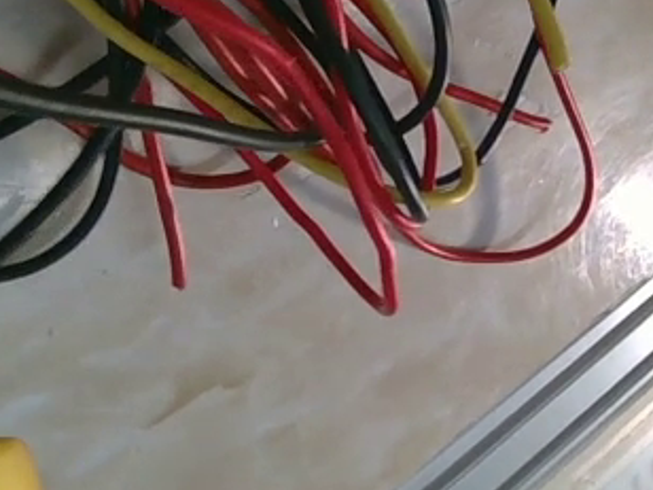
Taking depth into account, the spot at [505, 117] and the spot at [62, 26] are 10.6 centimetres apart.
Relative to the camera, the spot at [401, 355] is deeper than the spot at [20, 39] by 8.9 centimetres.
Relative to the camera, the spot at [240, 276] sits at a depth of 20.7 centimetres.
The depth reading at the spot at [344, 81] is 15.1 centimetres.
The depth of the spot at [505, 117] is 20.8 centimetres.
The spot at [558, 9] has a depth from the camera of 21.8 centimetres.
